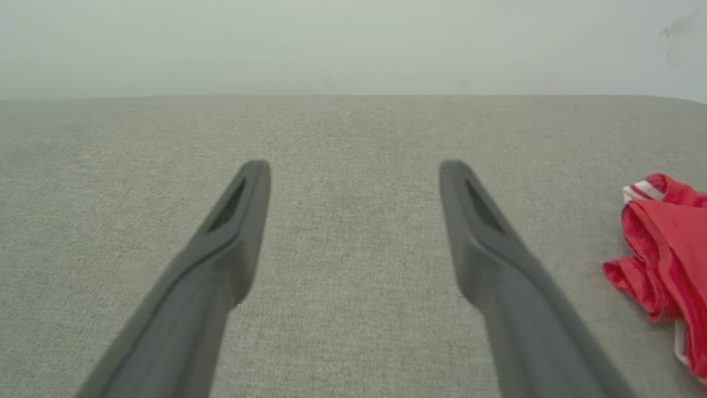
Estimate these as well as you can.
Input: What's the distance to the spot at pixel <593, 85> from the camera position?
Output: about 24.2 inches
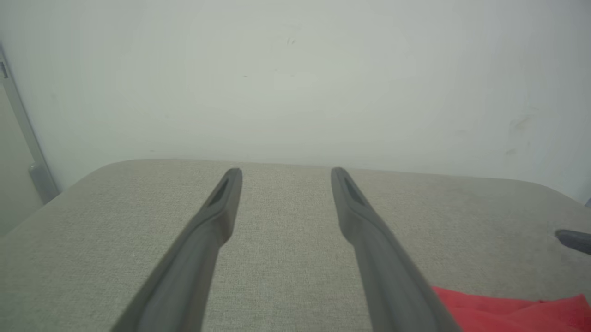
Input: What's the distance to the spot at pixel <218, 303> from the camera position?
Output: about 8.8 inches
